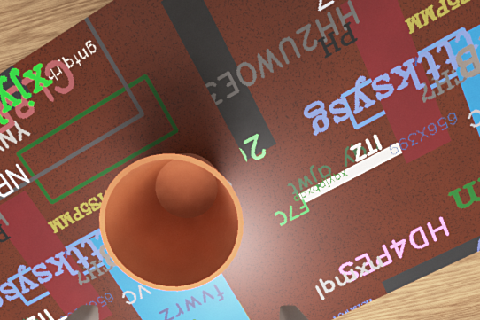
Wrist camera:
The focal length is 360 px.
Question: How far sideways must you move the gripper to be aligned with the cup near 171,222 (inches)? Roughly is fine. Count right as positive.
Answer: -1

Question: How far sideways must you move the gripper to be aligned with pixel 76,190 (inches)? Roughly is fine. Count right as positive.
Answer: -4

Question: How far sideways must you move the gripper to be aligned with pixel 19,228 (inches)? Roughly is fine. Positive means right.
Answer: -6

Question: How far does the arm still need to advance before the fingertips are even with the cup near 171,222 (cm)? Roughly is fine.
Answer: 17

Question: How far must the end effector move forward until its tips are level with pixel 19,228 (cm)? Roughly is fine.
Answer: 19

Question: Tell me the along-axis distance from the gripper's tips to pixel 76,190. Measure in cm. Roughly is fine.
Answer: 19

